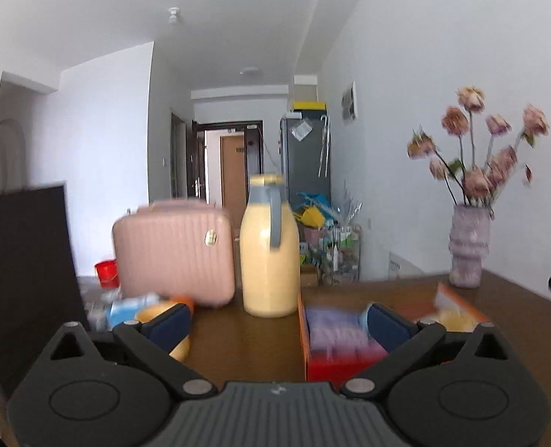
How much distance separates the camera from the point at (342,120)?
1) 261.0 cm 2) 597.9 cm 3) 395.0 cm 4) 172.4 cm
1)
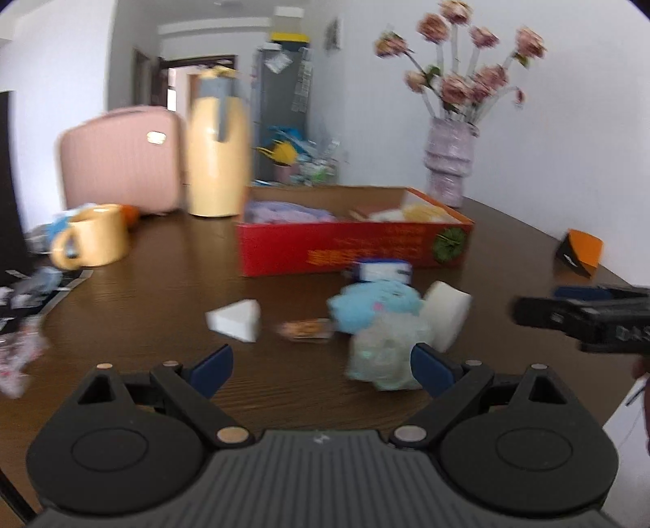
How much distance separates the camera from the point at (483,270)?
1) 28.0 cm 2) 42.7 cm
2)
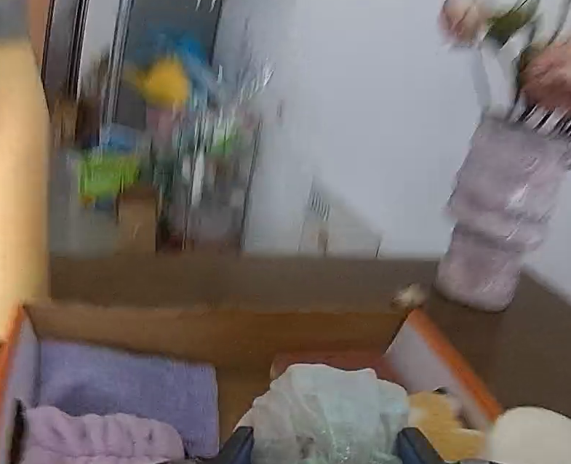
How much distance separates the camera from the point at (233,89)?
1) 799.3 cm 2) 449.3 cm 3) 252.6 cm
3)
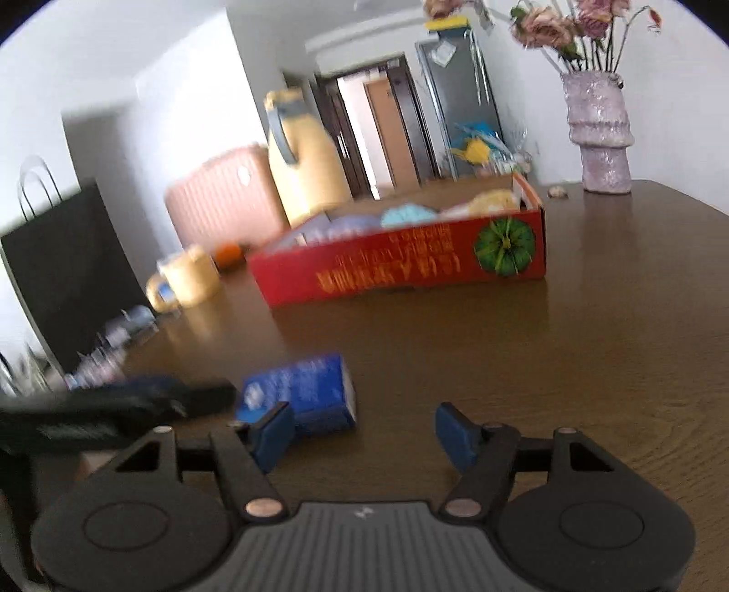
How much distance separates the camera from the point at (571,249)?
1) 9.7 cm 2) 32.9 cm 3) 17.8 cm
2)
